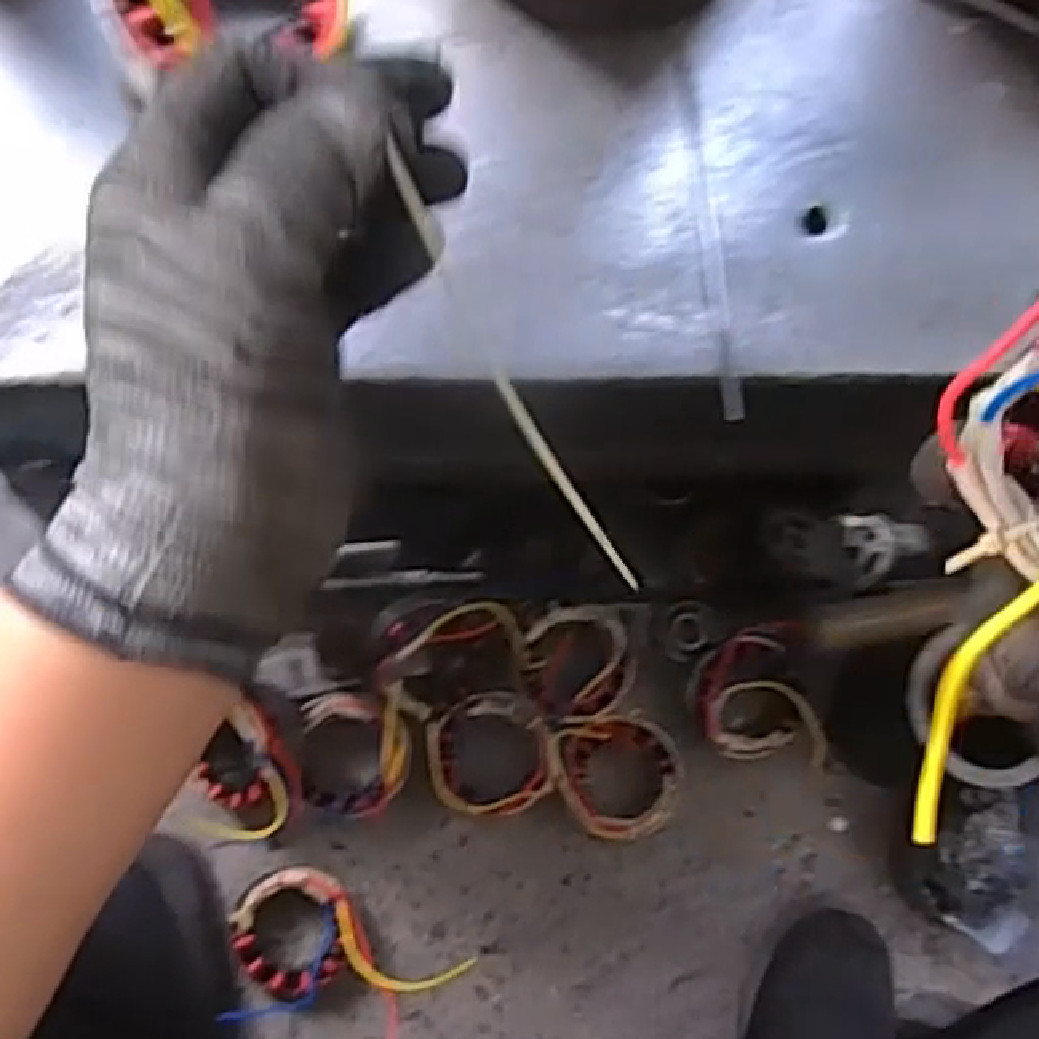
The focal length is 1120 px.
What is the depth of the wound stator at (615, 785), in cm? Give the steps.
Edge pixels: (615, 712), (615, 842)
True size ~ 9.5 cm
Apparent size = 842 - 712 = 130 px
Distance from the camera = focal length * true size / apparent size = 1120 * 9.5 / 130 = 81.8 cm
